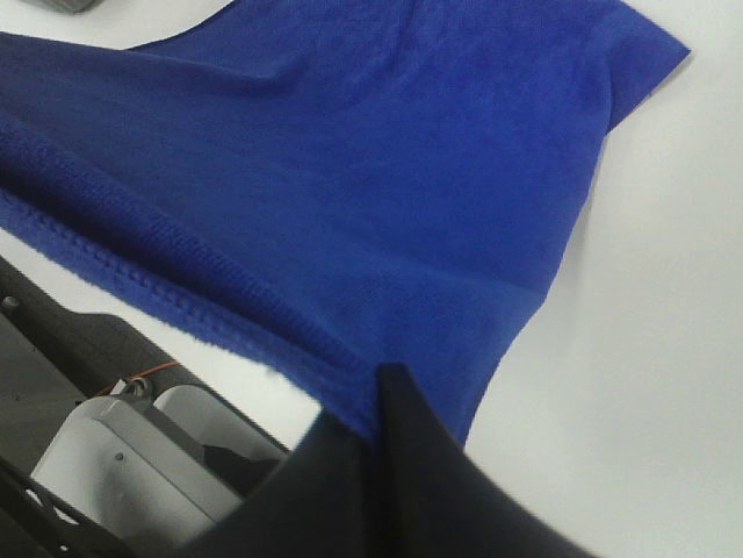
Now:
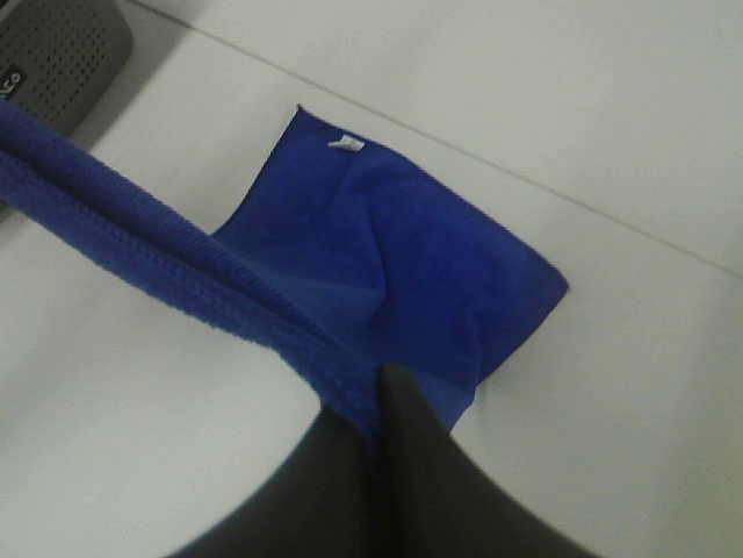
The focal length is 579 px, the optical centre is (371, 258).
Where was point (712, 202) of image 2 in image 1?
out of view
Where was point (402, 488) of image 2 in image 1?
on the gripper
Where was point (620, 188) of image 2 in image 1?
out of view
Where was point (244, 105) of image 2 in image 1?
out of view
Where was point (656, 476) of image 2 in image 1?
out of view
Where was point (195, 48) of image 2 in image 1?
out of view
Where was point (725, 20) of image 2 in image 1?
out of view
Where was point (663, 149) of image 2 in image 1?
out of view
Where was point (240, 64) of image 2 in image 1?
out of view
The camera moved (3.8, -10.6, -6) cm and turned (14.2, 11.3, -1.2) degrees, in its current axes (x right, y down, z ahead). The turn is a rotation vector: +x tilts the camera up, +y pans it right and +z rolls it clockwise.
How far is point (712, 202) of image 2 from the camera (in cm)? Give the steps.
In image 1: out of view, so can't triangulate
Depth by eye: about 56.2 cm
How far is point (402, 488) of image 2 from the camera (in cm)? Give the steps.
In image 1: it moves with the camera, so can't triangulate
Depth by eye: about 7.7 cm
